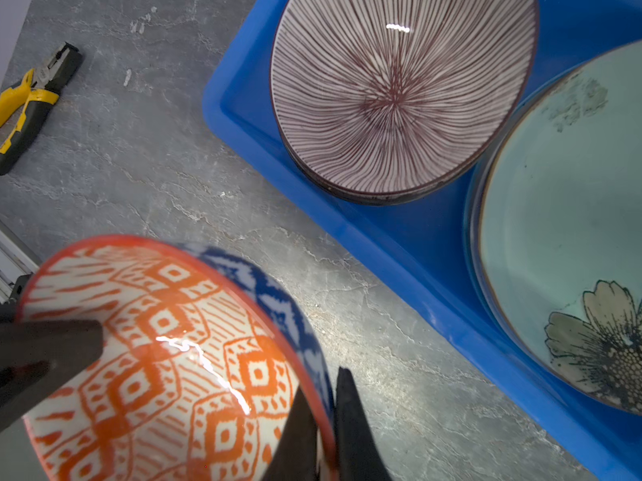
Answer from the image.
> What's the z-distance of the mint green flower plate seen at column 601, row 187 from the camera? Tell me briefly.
The camera is 16.3 centimetres from the mint green flower plate seen at column 601, row 187.
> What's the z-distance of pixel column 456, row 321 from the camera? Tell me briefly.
The camera is 12.7 centimetres from pixel column 456, row 321.
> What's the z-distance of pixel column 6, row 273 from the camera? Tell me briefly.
The camera is 34.5 centimetres from pixel column 6, row 273.
